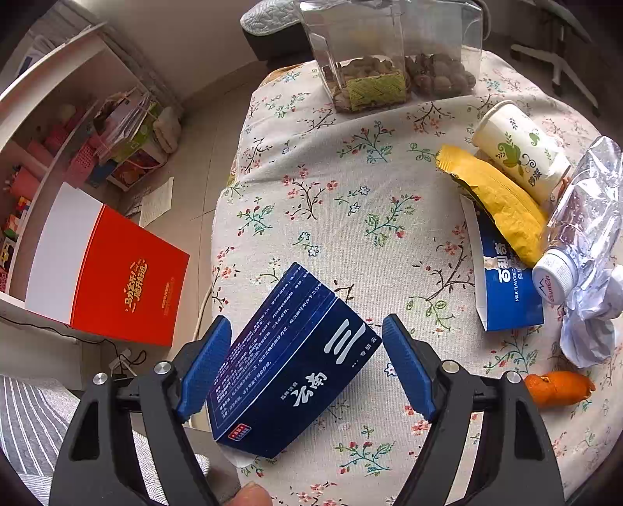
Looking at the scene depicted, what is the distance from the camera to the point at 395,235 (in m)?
0.168

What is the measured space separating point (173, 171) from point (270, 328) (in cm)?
90.3

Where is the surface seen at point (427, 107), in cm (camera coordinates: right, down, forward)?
(11.9, -14.9, 18.2)

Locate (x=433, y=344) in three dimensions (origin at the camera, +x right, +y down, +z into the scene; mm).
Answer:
(82, 56, 133)

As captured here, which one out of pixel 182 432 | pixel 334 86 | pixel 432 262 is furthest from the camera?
pixel 334 86

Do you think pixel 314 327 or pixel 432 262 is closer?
pixel 314 327

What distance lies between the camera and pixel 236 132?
0.734 meters

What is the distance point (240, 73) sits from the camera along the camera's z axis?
2.756 feet

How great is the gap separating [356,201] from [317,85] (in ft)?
0.636

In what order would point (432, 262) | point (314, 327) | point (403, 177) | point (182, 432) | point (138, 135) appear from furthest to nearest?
point (138, 135), point (403, 177), point (432, 262), point (314, 327), point (182, 432)

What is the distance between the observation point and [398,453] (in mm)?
111

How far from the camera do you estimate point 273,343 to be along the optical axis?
117 mm

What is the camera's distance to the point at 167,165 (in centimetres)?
82.2

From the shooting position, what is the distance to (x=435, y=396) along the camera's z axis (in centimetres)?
6.1

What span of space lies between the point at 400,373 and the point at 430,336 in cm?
6.5

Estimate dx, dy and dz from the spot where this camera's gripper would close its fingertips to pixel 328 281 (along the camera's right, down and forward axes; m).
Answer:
(0.016, -0.018, 0.041)

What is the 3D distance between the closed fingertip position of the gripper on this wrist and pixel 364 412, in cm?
7.7

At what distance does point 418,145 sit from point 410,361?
7.47 inches

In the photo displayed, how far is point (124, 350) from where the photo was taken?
55.8 cm

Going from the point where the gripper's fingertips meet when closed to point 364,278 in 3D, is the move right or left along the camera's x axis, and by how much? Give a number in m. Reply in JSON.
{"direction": "right", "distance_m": 0.040}

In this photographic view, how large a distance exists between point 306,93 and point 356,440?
0.357 meters

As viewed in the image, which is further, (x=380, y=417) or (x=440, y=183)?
(x=440, y=183)

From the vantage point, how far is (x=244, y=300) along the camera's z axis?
0.612 feet

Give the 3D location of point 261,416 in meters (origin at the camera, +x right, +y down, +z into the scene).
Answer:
(-0.023, 0.081, 0.102)

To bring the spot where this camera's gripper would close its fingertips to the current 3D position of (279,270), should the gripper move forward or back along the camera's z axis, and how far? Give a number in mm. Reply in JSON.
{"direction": "forward", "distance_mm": 56}

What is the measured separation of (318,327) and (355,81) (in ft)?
0.744

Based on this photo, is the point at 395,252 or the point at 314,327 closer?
the point at 314,327
